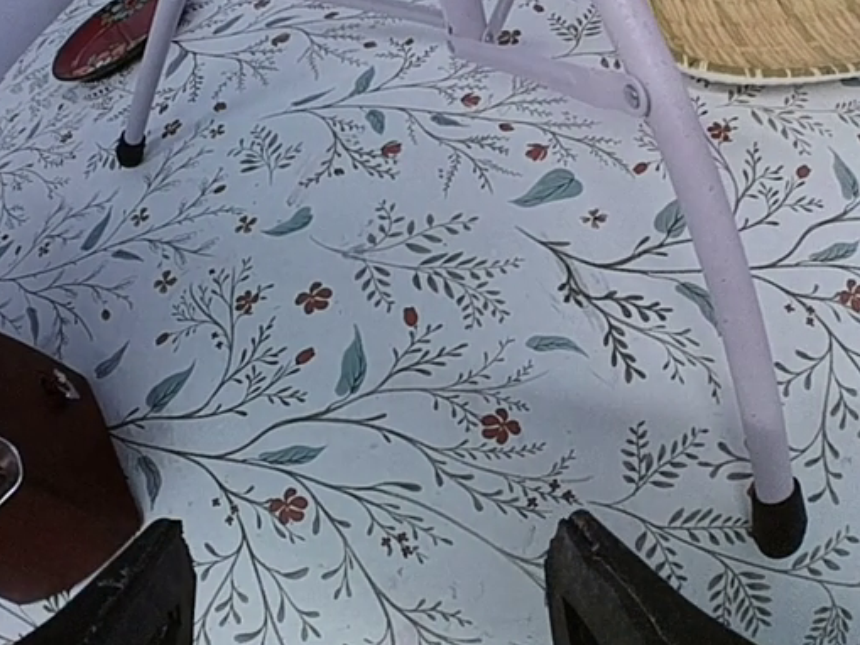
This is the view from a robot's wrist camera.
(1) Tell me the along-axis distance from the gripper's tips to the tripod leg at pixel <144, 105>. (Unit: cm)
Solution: Looks like 26.9 centimetres.
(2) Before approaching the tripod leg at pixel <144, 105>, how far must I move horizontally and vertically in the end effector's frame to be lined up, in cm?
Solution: Move 13.2 centimetres to the left and 3.0 centimetres up.
